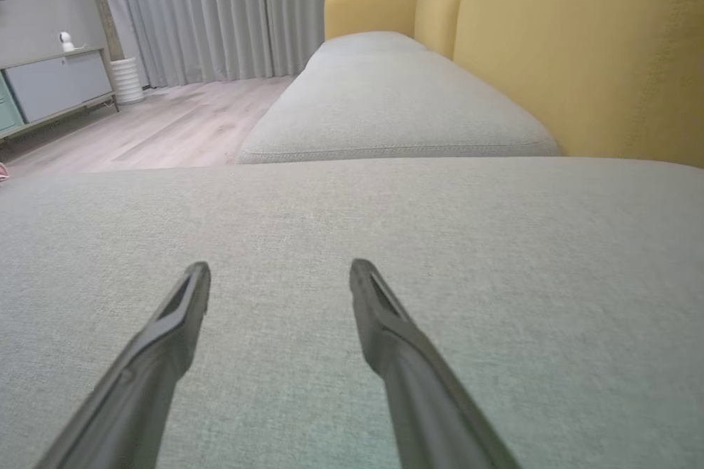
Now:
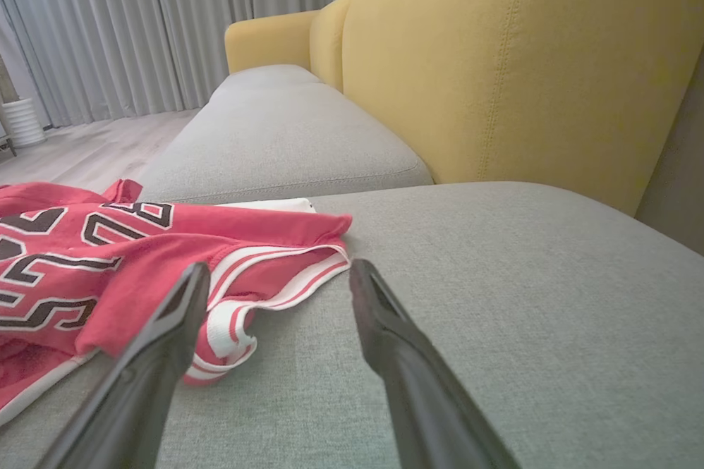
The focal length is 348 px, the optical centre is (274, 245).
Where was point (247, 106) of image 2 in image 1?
[353, 70]
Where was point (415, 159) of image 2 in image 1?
[543, 131]
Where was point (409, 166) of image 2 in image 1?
[538, 138]
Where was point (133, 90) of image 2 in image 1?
[226, 54]
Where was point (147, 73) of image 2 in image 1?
[242, 38]
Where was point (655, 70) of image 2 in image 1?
out of view
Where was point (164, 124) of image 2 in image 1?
[254, 90]
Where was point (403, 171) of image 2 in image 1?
[531, 142]
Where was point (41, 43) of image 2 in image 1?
[147, 4]
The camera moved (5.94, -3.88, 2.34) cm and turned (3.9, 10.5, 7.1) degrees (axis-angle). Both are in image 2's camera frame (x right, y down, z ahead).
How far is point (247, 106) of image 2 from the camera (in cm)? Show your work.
In image 1: (353, 70)
Lens distortion: small
Corrected for the turn = (353, 70) rotated by (-3.9, -10.5, -7.1) degrees = (267, 98)
Shift in x = 267 - 247 = 20 px
Pixels from centre = 267 - 274 = -7 px
Depth = (focal length * move right - pixels from centre * move ahead) / shift = (348 * 5.94 - (-7) * 2.34) / 20 = (2067.12 - (-16.38)) / 20 = 2083.5 / 20 = 104.2 cm
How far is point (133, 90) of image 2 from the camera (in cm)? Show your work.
In image 1: (226, 54)
Lens distortion: small
Corrected for the turn = (226, 54) rotated by (-3.9, -10.5, -7.1) degrees = (139, 87)
Shift in x = 139 - 133 = 6 px, too small to triangulate
Depth ≈ 345.1 cm
